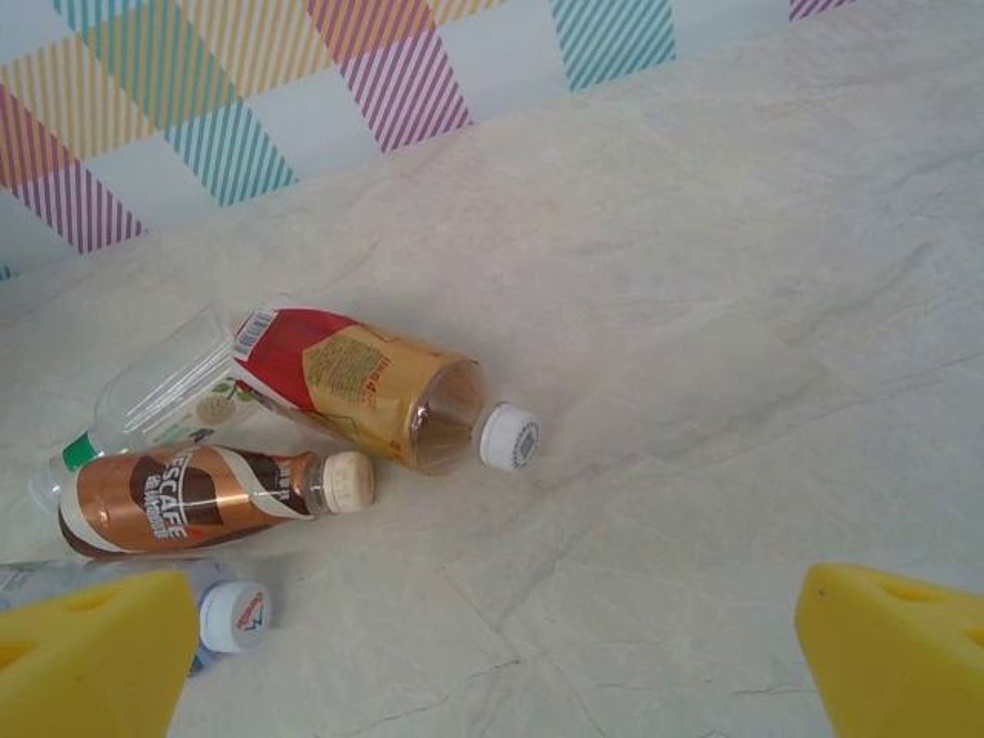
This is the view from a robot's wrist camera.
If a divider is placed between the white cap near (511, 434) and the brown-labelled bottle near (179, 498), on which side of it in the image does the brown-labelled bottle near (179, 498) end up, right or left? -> left
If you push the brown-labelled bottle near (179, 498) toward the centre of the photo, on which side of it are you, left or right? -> left
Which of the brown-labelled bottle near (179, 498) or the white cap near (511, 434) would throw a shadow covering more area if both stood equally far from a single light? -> the brown-labelled bottle
